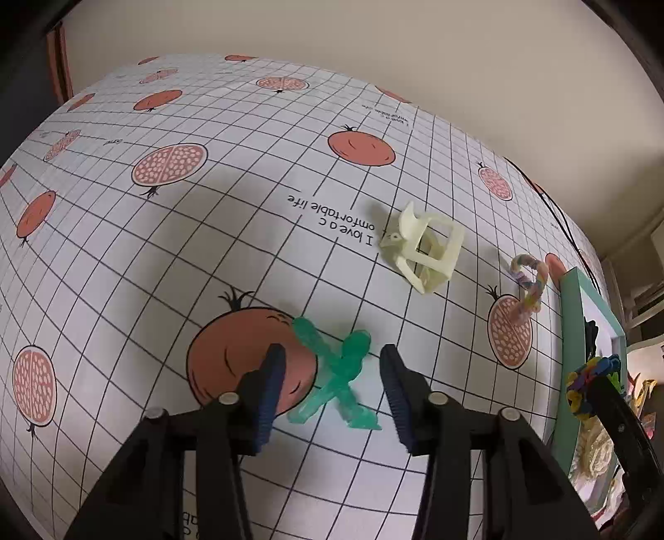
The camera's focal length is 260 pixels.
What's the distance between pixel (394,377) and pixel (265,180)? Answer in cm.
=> 16.3 centimeters.
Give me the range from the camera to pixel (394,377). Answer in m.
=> 0.093 meters.
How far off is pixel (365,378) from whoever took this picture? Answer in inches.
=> 5.3 inches.
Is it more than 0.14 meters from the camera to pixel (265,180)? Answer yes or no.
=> Yes.
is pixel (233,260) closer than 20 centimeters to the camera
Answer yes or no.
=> Yes.
